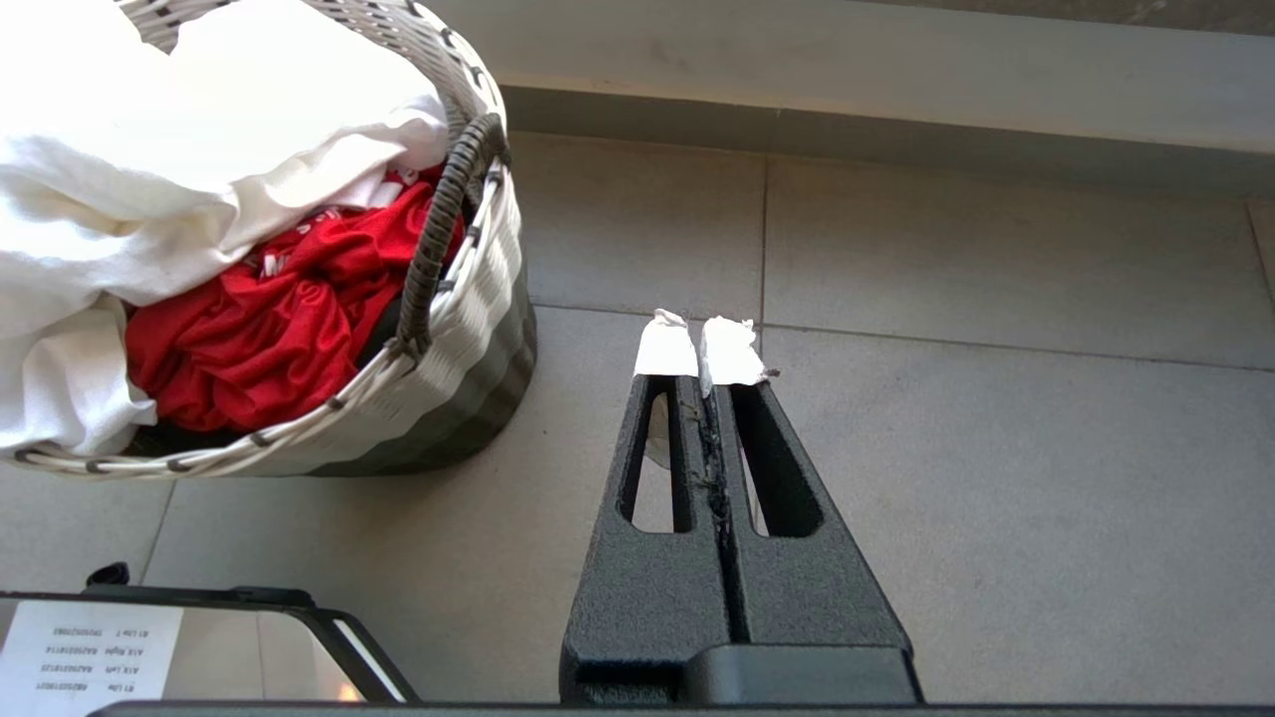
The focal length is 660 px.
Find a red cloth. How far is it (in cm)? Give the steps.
Pixel: (245, 347)
Edge pixels: (267, 243), (344, 386)
Size in pixels = sqrt((344 - 267)^2 + (386 - 243)^2) = 162 px
Actual size ≈ 8.8 cm
Distance = focal length * actual size / size in pixels = 660 * 8.8 / 162 = 35.9 cm
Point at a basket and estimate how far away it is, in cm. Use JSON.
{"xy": [418, 414], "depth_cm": 44.1}
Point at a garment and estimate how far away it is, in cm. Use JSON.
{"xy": [179, 150], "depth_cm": 31.3}
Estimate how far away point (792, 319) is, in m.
0.724
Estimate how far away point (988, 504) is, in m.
0.664
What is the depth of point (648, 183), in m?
0.781
